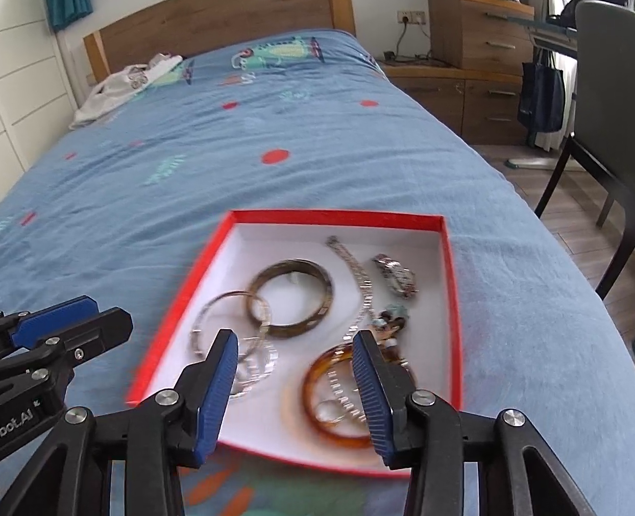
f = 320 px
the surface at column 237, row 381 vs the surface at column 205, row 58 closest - The surface at column 237, row 381.
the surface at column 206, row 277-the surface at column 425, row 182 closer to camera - The surface at column 206, row 277.
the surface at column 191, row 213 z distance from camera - 0.366 meters.
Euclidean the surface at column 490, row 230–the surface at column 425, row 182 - 0.104 meters.
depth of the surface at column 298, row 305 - 0.255 meters.
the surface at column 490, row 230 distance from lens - 0.290 meters.
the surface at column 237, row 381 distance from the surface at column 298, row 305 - 0.079 meters.
